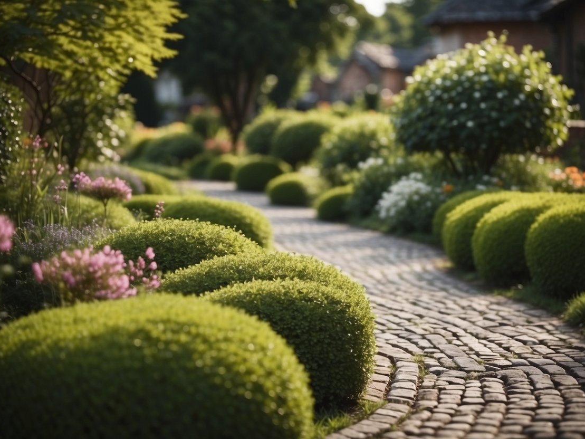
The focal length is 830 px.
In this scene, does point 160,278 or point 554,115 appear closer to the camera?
point 160,278

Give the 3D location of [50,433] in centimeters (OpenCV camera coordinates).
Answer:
(-108, 96, 370)

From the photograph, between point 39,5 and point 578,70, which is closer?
point 39,5

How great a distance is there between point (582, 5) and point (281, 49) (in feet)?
40.7

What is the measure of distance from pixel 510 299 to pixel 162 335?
5.78m

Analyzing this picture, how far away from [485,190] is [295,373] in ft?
27.6

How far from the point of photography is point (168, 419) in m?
3.62

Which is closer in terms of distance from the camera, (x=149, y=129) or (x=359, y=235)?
(x=359, y=235)

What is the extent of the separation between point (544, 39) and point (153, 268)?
83.9 feet

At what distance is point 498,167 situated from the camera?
14.7m

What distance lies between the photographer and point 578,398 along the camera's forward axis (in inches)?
213

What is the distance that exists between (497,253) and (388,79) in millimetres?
53274

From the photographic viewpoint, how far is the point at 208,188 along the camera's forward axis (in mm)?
23699

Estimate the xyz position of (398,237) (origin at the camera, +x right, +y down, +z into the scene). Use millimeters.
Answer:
(1821, 304, 14191)

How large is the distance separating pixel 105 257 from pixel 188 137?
27.5 meters

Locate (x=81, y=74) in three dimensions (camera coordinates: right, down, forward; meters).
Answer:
(-3.04, -2.09, 11.90)

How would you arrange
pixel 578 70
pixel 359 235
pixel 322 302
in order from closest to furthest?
1. pixel 322 302
2. pixel 359 235
3. pixel 578 70

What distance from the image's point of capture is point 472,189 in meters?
13.7

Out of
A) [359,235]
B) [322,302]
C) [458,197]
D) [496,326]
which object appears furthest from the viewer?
[359,235]

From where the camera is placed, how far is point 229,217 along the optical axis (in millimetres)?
8928

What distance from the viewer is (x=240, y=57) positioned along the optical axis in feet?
107

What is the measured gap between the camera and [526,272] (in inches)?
373

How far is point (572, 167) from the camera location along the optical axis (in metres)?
13.2
